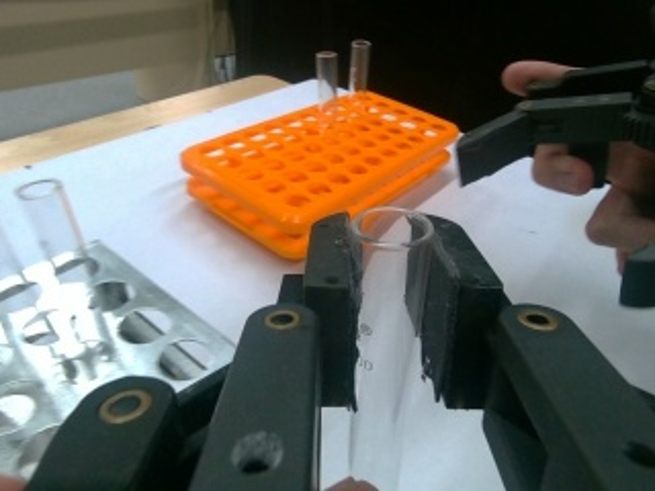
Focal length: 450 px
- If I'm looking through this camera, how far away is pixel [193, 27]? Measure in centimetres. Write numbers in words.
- One hundred seventy-one centimetres
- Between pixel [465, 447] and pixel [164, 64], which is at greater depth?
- Pixel [164, 64]
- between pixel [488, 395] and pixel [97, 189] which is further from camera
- Pixel [97, 189]
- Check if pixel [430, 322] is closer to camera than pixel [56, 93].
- Yep
